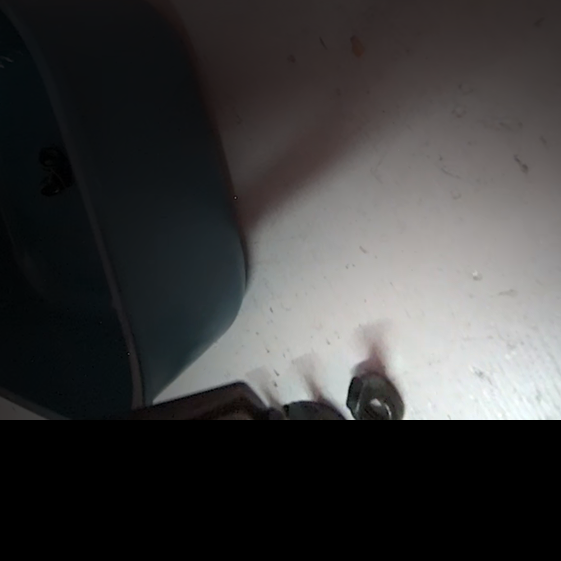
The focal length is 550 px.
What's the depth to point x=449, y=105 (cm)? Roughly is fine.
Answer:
15
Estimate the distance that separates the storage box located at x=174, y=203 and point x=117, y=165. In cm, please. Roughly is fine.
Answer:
3
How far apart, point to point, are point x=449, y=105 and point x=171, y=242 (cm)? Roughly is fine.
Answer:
10
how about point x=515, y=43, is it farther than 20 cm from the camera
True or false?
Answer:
false
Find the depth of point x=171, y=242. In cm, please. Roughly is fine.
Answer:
19
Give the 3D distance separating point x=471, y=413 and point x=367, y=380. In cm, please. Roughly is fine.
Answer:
4
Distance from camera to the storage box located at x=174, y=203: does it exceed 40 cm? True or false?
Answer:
false
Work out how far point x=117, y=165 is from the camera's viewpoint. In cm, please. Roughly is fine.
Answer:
18
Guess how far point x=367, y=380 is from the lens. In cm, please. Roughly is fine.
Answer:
21
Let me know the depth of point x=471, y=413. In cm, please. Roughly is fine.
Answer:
19
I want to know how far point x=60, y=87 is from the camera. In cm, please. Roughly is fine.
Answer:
16
